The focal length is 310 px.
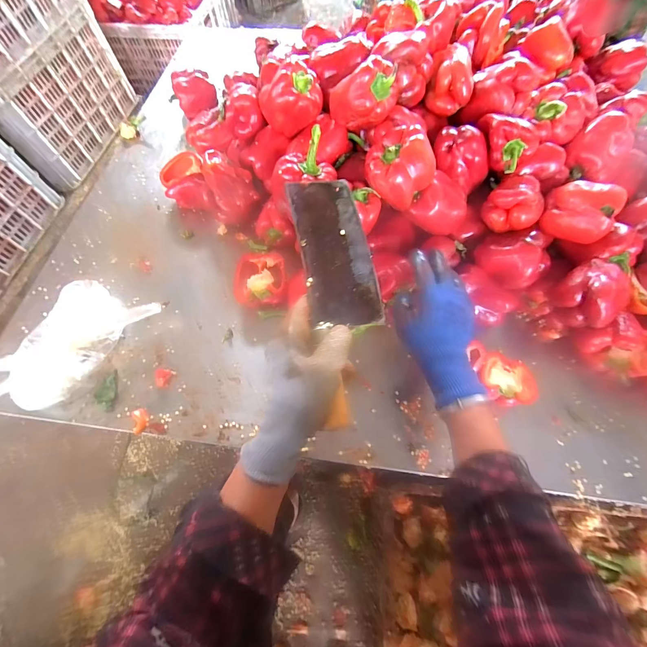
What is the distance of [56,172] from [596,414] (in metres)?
1.385

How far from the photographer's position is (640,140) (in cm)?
50.0

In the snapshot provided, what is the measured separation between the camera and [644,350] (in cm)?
43.1

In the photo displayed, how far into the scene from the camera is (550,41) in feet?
1.703

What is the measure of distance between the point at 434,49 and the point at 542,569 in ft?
2.074

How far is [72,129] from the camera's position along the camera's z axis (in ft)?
3.009

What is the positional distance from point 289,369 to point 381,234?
0.314 metres

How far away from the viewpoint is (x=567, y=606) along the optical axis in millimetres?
214

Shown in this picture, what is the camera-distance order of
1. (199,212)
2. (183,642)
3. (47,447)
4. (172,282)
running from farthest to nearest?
(47,447)
(199,212)
(172,282)
(183,642)

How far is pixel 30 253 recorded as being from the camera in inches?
34.25

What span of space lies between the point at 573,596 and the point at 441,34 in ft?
2.212

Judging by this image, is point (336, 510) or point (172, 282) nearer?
point (172, 282)

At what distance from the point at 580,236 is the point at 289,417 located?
1.594ft

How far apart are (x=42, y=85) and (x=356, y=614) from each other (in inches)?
58.96

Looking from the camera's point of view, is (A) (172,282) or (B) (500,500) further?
(A) (172,282)

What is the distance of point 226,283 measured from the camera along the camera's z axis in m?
0.543

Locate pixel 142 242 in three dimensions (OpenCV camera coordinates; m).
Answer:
(-0.352, -0.158, 0.600)

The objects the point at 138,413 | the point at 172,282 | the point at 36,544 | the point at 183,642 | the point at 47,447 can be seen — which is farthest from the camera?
the point at 47,447

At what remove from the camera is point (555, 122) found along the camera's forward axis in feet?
1.525

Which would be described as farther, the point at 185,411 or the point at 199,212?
the point at 199,212

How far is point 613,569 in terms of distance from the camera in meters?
0.479

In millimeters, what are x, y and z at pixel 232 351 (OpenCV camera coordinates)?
(-147, 45, 498)

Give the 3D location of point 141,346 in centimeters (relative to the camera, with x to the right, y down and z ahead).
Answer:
(-29.8, 3.7, 50.7)
